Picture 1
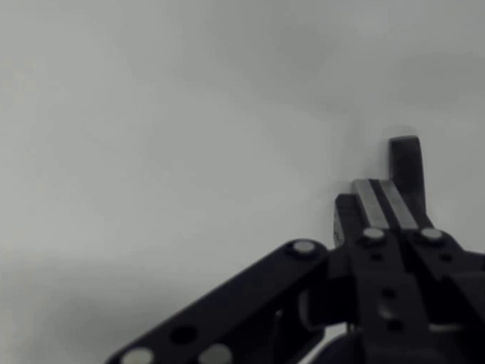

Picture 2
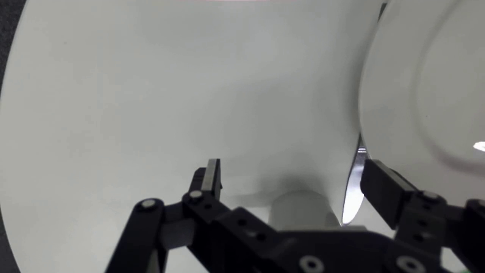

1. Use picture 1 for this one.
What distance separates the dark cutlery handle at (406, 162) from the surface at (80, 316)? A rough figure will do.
It's about 13cm.
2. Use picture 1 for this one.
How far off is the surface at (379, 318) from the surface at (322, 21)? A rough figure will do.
Approximately 9cm.
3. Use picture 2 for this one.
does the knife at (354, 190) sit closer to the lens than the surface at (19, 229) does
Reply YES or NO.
YES
